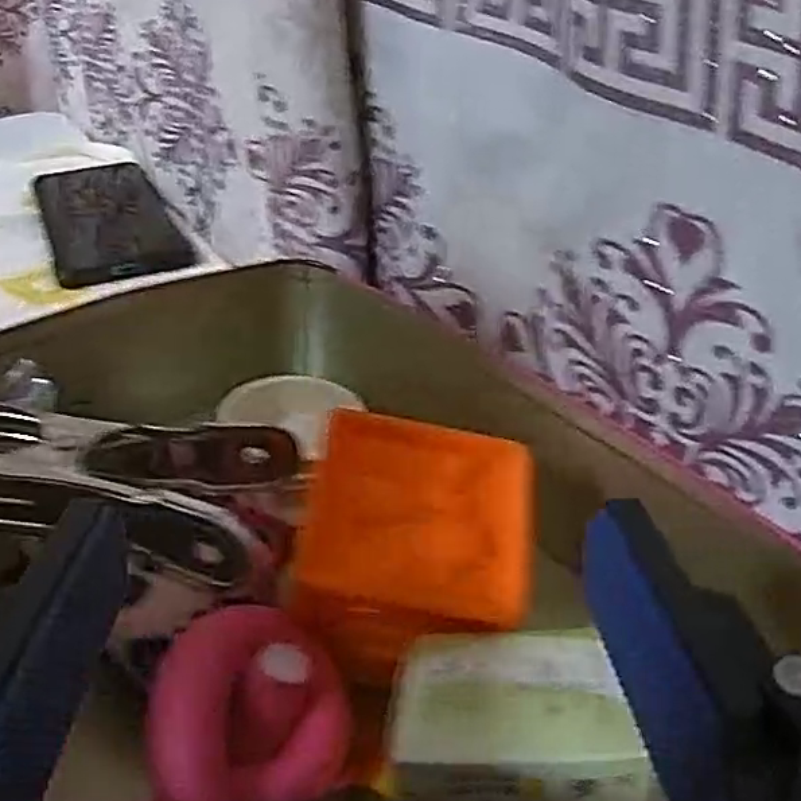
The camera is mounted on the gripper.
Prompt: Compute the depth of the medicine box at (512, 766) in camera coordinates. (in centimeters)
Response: 13.0 centimeters

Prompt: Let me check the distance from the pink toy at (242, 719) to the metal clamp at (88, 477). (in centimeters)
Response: 7.1 centimeters

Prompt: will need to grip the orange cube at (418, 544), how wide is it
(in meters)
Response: 0.055 meters

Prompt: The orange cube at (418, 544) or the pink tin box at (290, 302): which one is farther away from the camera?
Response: the pink tin box

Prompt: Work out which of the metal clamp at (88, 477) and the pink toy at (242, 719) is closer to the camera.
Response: the pink toy

